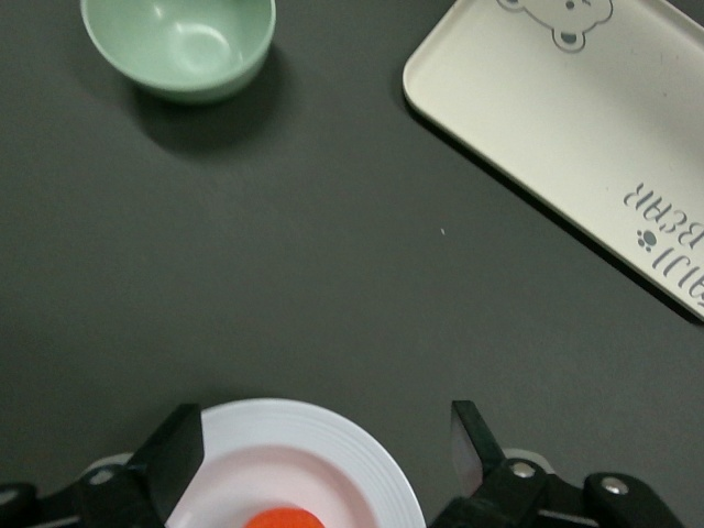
Measured from the camera, the spot at (561, 176) is 38.1 cm away.
The camera sees the spot at (278, 299) at a depth of 33.1 cm.
From where the picture was taken, the plate at pixel (331, 451) is about 28.7 cm away.
The actual distance between the plate at pixel (331, 451) and the spot at (326, 286) is close to 12.1 cm.
The depth at the spot at (441, 73) is 38.4 cm.
